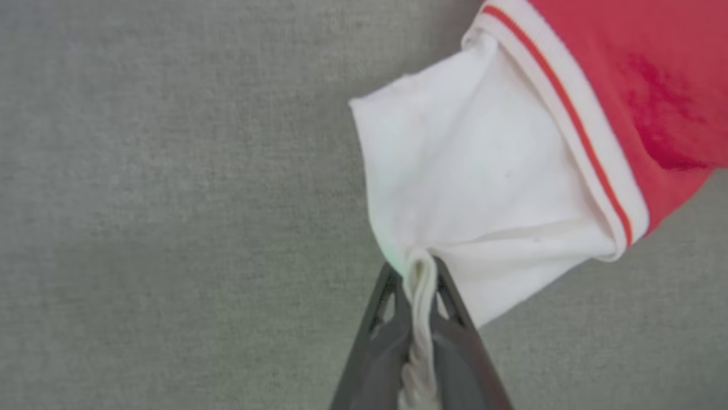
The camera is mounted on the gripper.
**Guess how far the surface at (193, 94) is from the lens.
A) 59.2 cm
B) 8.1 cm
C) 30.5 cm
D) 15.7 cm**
D) 15.7 cm

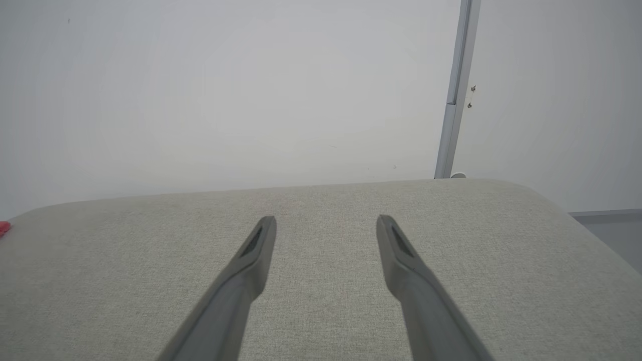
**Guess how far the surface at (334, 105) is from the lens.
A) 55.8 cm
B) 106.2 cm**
A) 55.8 cm

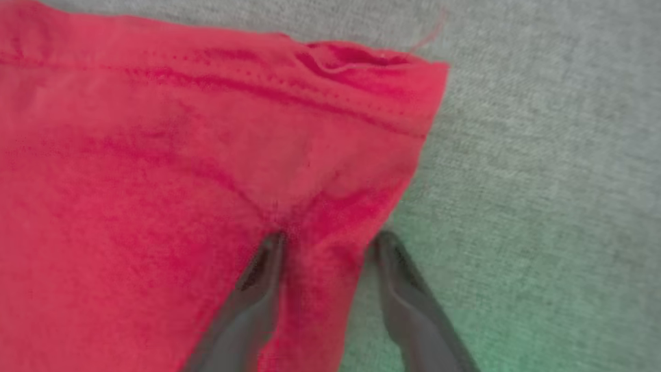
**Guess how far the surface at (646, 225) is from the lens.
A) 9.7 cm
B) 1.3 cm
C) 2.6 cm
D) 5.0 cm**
A) 9.7 cm

